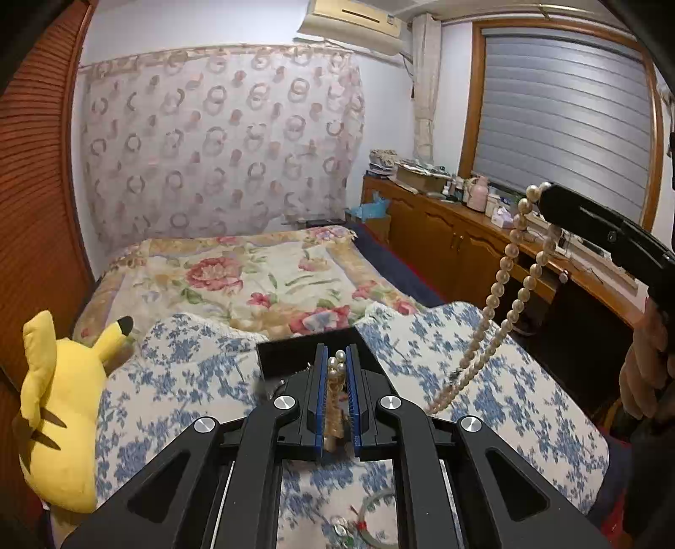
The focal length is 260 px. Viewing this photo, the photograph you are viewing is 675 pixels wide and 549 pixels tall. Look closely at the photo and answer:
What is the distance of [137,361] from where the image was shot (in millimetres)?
497

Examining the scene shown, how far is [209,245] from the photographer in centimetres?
122.5

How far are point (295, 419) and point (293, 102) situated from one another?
215.3 centimetres

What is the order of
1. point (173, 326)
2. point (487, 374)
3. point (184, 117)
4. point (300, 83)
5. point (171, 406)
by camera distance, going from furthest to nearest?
point (300, 83) > point (184, 117) > point (173, 326) > point (487, 374) > point (171, 406)

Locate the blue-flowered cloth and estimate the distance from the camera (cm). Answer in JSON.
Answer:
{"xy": [177, 389], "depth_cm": 27.4}

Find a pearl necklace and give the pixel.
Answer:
[336, 372]

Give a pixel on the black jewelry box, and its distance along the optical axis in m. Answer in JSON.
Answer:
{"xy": [287, 355], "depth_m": 0.310}

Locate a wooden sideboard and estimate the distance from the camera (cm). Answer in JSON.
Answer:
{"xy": [464, 237], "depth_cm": 142.5}

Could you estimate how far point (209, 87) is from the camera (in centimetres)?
127.9

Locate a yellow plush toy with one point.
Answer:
[59, 414]

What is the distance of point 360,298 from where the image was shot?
969mm

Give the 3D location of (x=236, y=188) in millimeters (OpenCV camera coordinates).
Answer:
(-782, -769, 1813)

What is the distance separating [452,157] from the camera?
1.785 m

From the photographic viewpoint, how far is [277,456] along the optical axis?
0.216ft

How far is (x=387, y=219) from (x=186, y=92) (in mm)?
1859

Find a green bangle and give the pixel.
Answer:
(376, 515)

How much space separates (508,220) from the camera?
49.83 inches

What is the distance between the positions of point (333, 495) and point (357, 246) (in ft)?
4.111

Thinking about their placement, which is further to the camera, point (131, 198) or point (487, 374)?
point (131, 198)

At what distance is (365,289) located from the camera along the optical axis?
101.9 cm

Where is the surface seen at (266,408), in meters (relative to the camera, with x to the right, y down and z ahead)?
(-0.023, 0.039, 0.075)

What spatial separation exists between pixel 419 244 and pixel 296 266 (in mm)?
1011

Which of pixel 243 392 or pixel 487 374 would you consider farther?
pixel 487 374
